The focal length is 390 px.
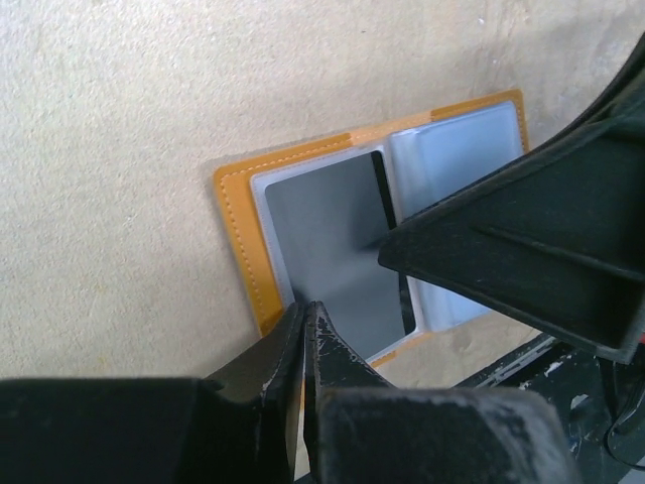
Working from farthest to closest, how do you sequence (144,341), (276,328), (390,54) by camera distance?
1. (390,54)
2. (144,341)
3. (276,328)

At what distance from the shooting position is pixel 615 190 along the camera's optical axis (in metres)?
0.110

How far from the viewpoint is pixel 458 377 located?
0.209 m

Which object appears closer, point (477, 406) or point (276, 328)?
point (477, 406)

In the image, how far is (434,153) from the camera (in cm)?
16.8

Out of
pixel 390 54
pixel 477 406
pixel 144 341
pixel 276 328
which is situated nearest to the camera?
pixel 477 406

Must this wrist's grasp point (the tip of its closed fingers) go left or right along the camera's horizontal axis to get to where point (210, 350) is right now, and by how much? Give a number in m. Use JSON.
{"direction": "left", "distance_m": 0.036}

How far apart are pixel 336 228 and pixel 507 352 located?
140 millimetres

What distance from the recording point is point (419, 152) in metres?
0.166

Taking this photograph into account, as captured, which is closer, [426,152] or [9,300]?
[9,300]

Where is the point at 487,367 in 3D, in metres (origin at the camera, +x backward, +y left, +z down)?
(-0.219, -0.090, 0.068)

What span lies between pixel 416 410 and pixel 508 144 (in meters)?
0.183

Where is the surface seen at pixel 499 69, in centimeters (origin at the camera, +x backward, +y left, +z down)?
(-19.3, -8.5, -8.8)

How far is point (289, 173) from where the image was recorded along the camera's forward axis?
0.484 ft

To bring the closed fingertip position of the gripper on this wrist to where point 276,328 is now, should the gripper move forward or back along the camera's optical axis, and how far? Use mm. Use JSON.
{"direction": "back", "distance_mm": 35}

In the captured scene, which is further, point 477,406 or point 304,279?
point 304,279

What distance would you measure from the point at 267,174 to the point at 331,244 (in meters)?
0.037

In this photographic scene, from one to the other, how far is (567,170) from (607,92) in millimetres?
45

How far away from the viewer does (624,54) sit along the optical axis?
0.238 meters

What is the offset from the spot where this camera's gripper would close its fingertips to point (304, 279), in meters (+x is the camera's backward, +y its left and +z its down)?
(-0.006, 0.001, -0.011)

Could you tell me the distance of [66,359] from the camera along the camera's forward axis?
0.410 ft

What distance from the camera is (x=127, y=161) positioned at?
126 millimetres

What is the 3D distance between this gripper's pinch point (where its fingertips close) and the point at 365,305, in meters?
0.032

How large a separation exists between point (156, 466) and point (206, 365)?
125mm

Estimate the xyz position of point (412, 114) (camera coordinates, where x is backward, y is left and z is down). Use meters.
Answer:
(-0.173, -0.038, -0.058)

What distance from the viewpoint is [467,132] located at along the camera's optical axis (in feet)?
0.571
